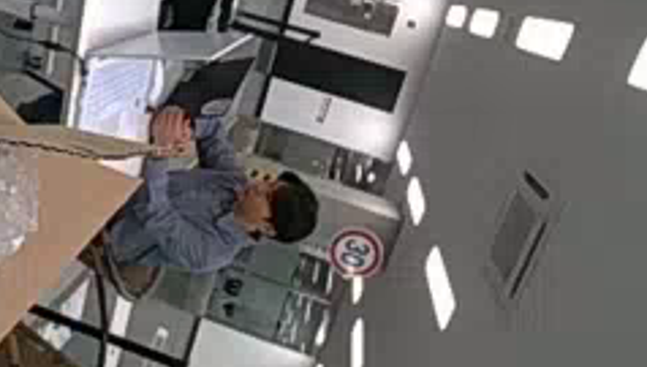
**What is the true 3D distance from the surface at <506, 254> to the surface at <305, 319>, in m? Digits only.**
7.835

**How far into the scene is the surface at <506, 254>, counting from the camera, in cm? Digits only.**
449.9

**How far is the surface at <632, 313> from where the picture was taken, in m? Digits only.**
2.987

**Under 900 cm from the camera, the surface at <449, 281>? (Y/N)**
Y

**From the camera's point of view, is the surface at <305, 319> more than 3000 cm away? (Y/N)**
N

